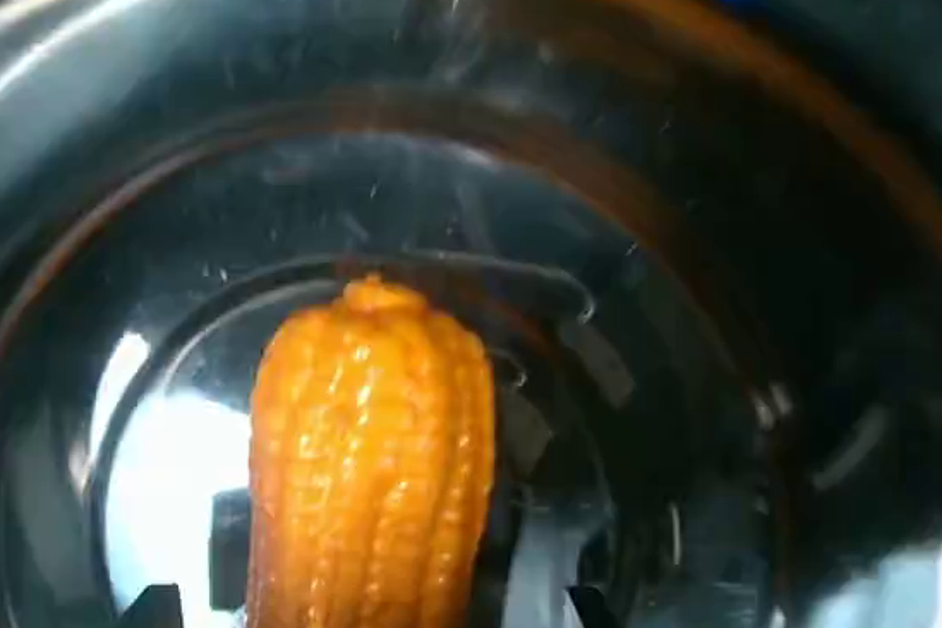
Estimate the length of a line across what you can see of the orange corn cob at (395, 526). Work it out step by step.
Actual span ≈ 4.7 cm
Endpoints: (253, 519), (484, 532)
Apparent span = √((484 - 253)² + (532 - 519)²) = 231 px
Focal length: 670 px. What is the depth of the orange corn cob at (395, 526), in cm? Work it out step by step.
Depth = focal length × actual span / apparent span = 670 × 4.7 / 231 = 13.6 cm
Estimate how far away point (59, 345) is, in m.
0.161
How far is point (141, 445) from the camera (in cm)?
16.2
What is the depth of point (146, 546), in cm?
16.2
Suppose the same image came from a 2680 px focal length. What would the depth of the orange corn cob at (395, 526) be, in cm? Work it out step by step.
Depth = focal length × actual span / apparent span = 2680 × 4.7 / 231 = 54.5 cm
